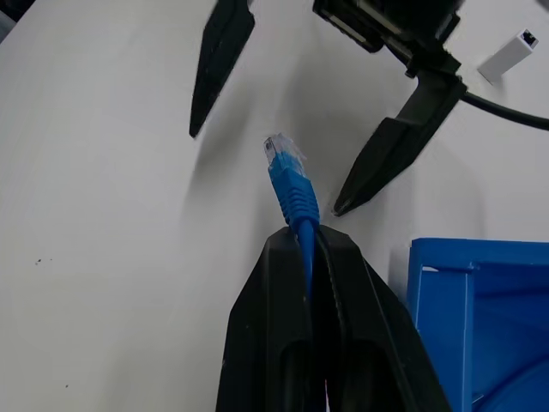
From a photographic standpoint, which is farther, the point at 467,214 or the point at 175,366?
the point at 467,214

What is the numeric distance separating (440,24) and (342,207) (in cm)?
7.7

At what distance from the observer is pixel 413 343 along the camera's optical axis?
0.195ft

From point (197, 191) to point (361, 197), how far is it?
0.284 ft

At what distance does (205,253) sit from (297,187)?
9.1 cm

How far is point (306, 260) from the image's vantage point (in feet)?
0.259

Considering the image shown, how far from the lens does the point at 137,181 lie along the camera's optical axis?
0.564 ft

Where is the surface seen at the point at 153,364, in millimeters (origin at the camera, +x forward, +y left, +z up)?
(149, 51, -71)

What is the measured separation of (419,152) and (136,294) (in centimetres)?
14.0

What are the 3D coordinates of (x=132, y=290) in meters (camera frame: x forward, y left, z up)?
(0.156, 0.063, -0.039)

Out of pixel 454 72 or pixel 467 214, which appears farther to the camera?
pixel 467 214

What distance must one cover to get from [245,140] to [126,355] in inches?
4.93

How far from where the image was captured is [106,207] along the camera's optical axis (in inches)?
6.44

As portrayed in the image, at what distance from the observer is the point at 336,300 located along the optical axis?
0.063 metres

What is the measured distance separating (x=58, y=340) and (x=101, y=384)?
0.086 feet

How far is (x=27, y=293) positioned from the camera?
0.144 m

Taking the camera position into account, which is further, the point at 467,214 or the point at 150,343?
the point at 467,214

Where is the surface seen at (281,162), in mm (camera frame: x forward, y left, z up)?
(104, -4, 13)

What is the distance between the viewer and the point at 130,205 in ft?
0.549

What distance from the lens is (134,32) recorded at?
195mm

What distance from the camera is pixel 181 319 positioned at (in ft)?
0.520
